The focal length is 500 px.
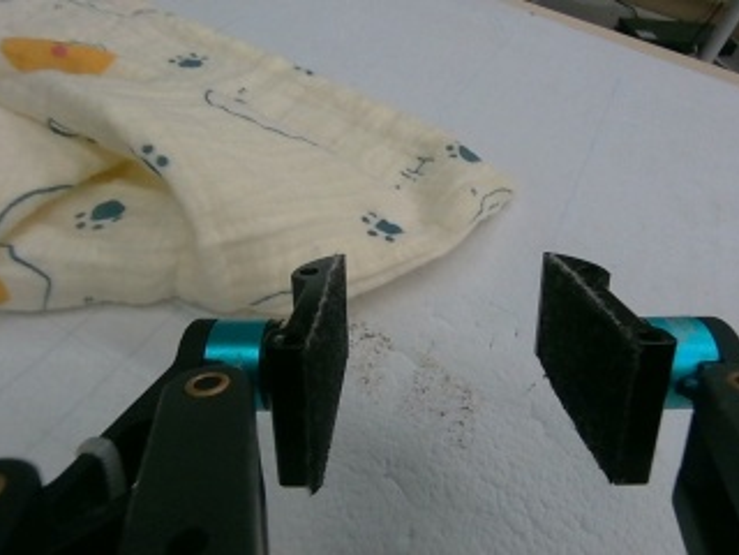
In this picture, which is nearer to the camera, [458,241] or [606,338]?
[606,338]

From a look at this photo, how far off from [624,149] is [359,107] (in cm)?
13.3

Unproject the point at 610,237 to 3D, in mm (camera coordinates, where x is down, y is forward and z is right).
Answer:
(-17, 200, 99)

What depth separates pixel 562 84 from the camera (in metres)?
0.28

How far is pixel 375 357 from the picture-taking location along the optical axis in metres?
0.15

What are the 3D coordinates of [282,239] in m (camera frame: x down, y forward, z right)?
(-0.011, 0.140, -0.024)

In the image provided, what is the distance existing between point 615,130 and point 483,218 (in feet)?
0.38

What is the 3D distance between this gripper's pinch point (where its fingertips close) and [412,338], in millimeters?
49

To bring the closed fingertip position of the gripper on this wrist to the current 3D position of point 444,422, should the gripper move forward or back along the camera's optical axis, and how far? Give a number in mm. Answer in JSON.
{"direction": "forward", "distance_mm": 30}

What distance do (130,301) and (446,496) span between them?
0.11m

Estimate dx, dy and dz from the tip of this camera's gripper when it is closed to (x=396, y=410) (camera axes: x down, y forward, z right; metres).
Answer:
(0.030, 0.032, -0.006)

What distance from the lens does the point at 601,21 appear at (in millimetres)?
1888

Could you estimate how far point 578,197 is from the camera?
0.21 metres

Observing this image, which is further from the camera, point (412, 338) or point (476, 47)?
point (476, 47)

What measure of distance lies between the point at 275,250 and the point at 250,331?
0.07m

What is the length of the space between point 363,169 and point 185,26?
0.458 ft

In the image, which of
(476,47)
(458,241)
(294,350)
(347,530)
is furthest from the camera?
(476,47)

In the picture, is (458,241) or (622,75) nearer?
(458,241)

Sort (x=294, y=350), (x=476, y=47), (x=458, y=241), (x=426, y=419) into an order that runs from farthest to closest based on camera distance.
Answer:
(x=476, y=47), (x=458, y=241), (x=426, y=419), (x=294, y=350)

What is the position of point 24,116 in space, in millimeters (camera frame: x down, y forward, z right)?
(-49, 158, -106)

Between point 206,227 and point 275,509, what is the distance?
72 mm

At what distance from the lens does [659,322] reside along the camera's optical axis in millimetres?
82

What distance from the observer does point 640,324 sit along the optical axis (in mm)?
77

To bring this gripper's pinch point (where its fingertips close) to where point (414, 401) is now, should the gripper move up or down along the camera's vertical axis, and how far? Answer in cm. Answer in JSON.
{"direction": "down", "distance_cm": 2.8}

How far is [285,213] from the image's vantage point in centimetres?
14.4

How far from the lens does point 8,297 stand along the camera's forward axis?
0.485 feet

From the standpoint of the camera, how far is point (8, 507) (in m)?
0.05
